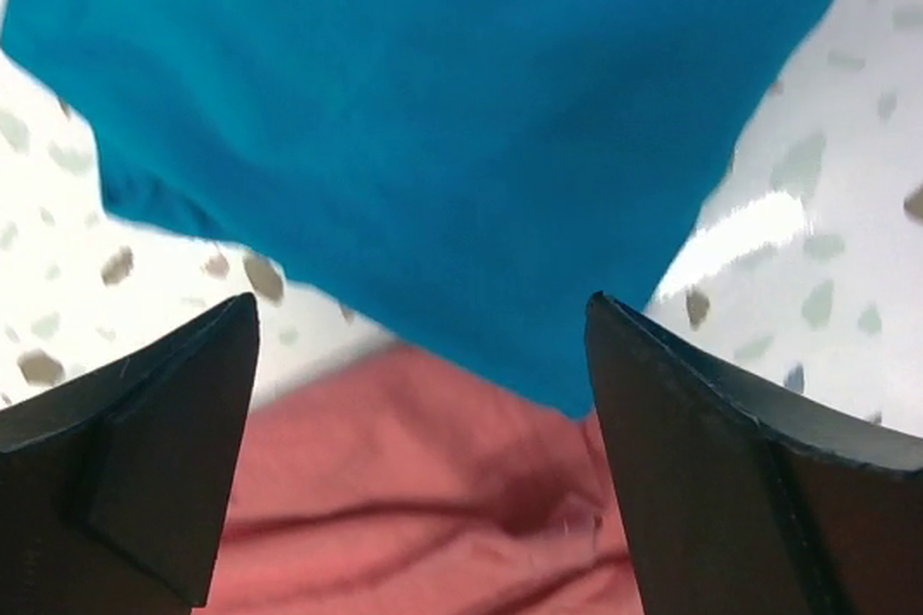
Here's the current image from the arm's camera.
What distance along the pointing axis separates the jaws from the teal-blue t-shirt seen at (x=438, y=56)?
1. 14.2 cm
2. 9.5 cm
2
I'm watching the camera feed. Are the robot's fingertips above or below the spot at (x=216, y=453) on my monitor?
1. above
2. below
1
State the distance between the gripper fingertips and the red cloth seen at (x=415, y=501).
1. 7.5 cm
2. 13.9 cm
2
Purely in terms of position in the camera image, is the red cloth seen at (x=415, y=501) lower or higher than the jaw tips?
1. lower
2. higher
1
